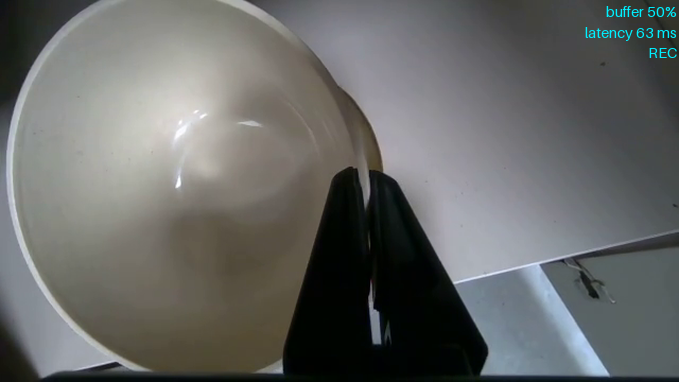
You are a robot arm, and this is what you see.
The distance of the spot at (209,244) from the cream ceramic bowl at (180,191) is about 3.2 cm.
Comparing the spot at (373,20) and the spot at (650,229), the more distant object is the spot at (373,20).
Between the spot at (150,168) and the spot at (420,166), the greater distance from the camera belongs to the spot at (420,166).
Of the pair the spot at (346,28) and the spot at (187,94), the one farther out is the spot at (346,28).
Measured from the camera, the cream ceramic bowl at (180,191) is 18.4 cm away.
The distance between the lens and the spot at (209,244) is 18.1 cm.
